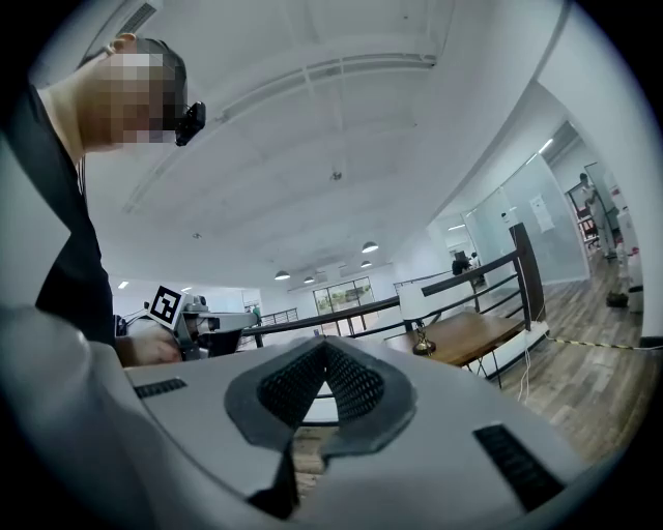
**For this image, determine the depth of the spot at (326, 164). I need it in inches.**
111.1

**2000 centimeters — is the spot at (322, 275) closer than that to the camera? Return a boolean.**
True

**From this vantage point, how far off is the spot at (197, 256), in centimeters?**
405.8

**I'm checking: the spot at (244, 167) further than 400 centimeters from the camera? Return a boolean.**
False

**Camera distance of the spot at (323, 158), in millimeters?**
2694

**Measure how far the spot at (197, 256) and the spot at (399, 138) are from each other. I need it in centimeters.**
622.8

